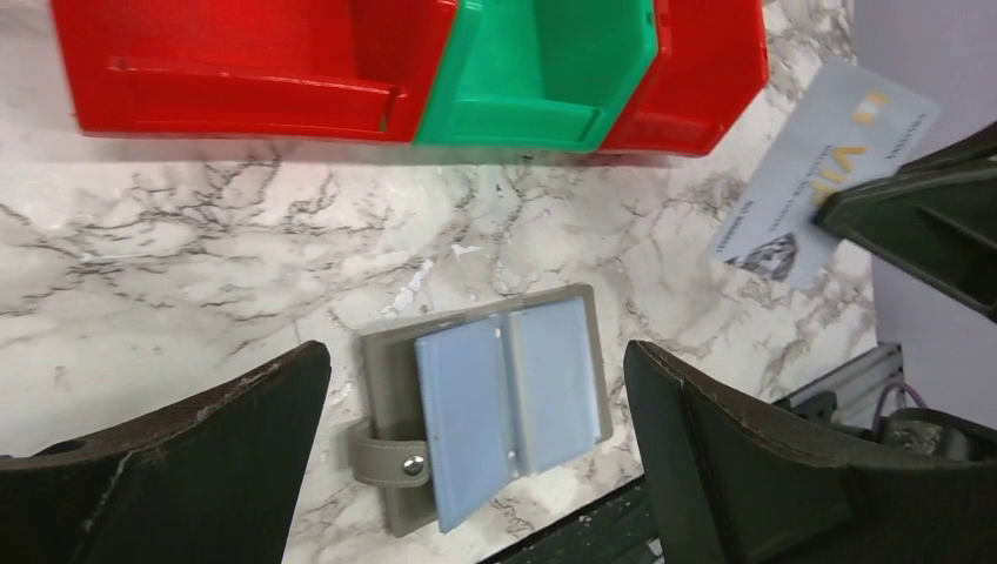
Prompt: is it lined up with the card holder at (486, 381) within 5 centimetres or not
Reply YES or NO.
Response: NO

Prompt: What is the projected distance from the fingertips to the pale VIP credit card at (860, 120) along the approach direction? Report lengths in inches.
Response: Still 3.5 inches.

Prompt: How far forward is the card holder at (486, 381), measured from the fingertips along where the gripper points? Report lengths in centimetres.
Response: 5.3 centimetres more.

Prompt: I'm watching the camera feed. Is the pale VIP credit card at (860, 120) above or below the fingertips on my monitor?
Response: The pale VIP credit card at (860, 120) appears above the fingertips in the frame.

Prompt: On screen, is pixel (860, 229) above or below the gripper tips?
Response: In the image, pixel (860, 229) is above the gripper tips.

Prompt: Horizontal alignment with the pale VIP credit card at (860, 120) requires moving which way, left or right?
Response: Right, no doubt.

